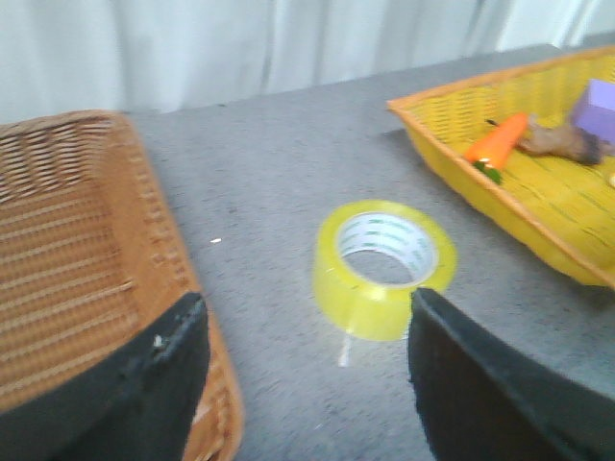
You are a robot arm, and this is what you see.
Does the left side of the frame lie nearer to the brown basket at pixel [94, 264] than the right side does? Answer: yes
Would you agree or disagree that, from the camera's view, the tape is not on the gripper's left? Answer: agree
